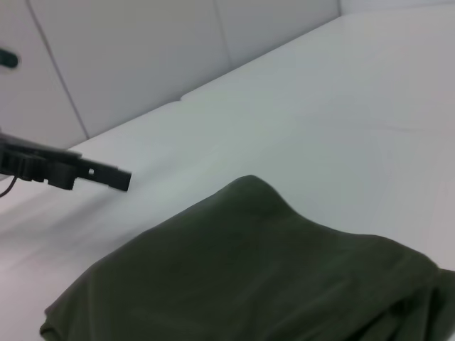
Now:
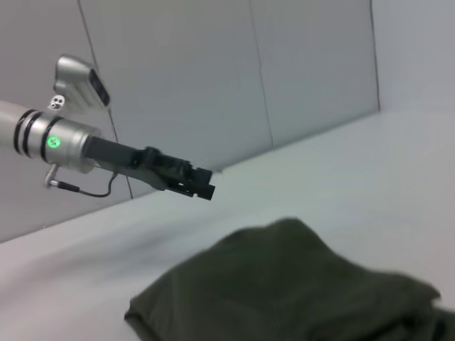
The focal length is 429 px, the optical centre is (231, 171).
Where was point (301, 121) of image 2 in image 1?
[258, 36]
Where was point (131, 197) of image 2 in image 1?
[87, 137]
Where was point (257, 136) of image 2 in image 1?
[213, 58]
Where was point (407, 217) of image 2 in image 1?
[364, 123]
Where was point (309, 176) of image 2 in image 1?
[268, 94]
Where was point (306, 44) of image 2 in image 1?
out of view
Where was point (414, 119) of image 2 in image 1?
[373, 21]
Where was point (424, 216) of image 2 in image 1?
[380, 120]
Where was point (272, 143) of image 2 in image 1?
[230, 63]
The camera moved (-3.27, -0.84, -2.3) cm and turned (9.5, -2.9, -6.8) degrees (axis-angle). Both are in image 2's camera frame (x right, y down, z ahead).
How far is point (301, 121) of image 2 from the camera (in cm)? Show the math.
Same point in image 1: (258, 36)
Lens distortion: small
Corrected for the turn = (258, 36) rotated by (-9.5, 2.9, 6.8) degrees = (290, 116)
Shift in x = 290 − 301 = -11 px
Pixels from centre = 290 − 231 = 59 px
Depth = (focal length × move right − pixels from centre × move ahead) / shift = (429 × (-3.27) − 59 × (-2.3)) / (-11) = (-1402.83 − (-135.7)) / (-11) = -1267.13 / (-11) = 115.2 cm
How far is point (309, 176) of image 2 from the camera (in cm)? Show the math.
Same point in image 1: (268, 94)
Lens distortion: small
Corrected for the turn = (268, 94) rotated by (-9.5, 2.9, 6.8) degrees = (294, 172)
Shift in x = 294 − 309 = -15 px
Pixels from centre = 294 − 231 = 63 px
Depth = (focal length × move right − pixels from centre × move ahead) / shift = (429 × (-3.27) − 63 × (-2.3)) / (-15) = (-1402.83 − (-144.9)) / (-15) = -1257.93 / (-15) = 83.9 cm
